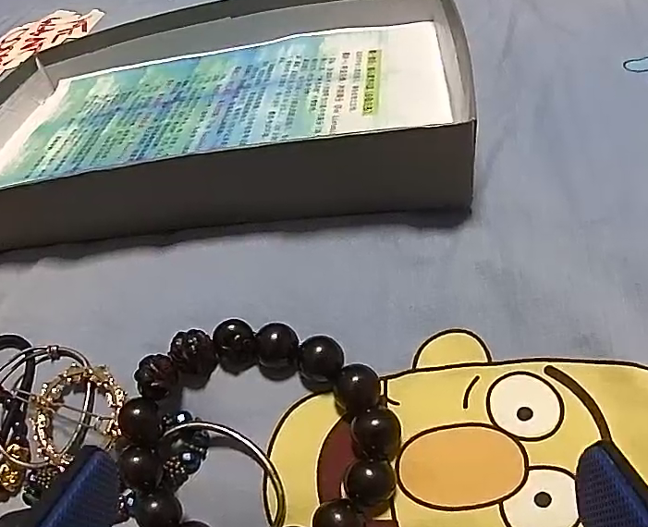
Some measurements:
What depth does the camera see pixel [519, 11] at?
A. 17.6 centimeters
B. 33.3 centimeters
B
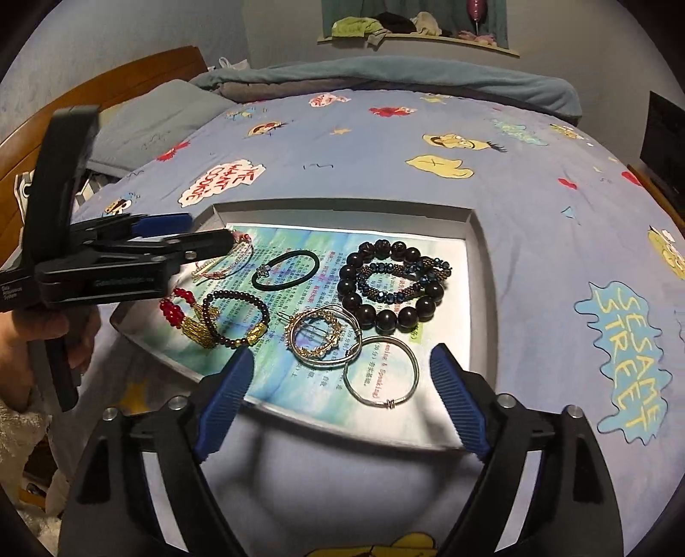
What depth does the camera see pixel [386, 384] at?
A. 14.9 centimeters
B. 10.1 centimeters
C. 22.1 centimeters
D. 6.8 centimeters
A
